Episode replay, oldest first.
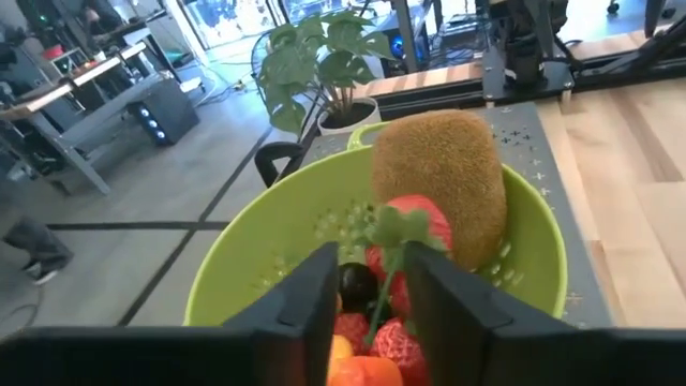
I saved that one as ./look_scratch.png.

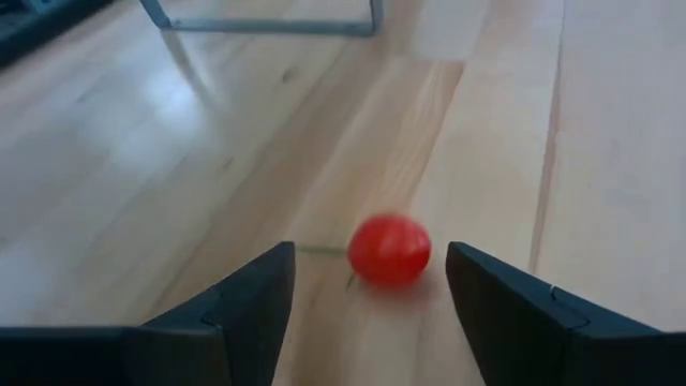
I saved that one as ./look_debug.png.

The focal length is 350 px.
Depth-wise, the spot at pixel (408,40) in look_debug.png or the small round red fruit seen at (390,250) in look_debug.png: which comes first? The small round red fruit seen at (390,250) in look_debug.png
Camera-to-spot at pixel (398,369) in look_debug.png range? 10.1 centimetres
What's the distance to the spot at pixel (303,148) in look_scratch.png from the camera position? 58.0 centimetres
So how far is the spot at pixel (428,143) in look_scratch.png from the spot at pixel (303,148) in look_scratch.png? 45.3 centimetres
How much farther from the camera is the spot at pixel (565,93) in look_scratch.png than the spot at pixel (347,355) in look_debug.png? 40.4 centimetres
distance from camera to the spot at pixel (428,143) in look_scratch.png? 14.3 centimetres
